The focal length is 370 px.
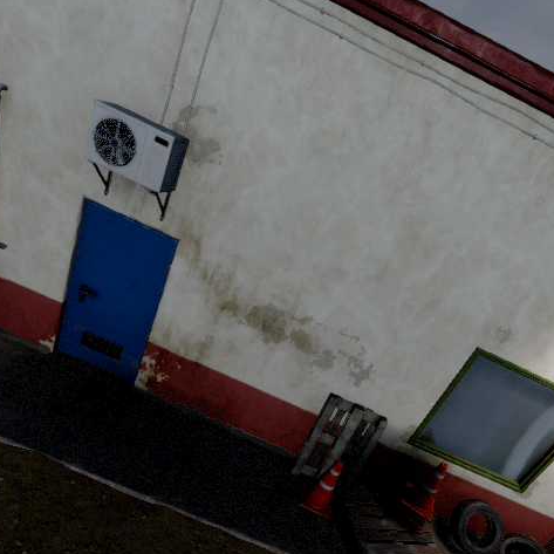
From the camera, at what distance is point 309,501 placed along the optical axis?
4.32m

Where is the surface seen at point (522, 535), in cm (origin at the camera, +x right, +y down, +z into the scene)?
(338, 356, 457)

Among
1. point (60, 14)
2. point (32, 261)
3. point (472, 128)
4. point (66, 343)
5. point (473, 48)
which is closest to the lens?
point (473, 48)

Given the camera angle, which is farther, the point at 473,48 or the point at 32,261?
the point at 32,261

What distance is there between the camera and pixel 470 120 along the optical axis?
3.55 m

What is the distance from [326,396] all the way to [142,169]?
328 cm

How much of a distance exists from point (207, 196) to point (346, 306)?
194 centimetres

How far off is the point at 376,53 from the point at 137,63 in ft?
7.43

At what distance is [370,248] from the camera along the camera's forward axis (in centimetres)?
403

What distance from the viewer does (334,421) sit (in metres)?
4.63

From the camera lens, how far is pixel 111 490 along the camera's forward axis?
3719 millimetres

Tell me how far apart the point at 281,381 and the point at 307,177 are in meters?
2.47

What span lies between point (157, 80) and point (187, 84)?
0.30 metres

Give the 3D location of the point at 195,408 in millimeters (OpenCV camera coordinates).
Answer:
(-1098, 1804, 5021)

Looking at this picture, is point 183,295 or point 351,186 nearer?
point 351,186

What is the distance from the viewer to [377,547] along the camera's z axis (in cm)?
395

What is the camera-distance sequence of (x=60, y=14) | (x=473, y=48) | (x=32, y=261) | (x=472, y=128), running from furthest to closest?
(x=32, y=261)
(x=60, y=14)
(x=472, y=128)
(x=473, y=48)

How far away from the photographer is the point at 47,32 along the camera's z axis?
401 cm

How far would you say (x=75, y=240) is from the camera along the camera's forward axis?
4630 millimetres

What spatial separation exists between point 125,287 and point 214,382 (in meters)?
1.62

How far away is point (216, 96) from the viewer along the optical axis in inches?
153

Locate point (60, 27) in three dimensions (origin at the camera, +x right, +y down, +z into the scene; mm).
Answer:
(-2025, -2322, 3980)

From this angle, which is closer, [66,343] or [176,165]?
[176,165]
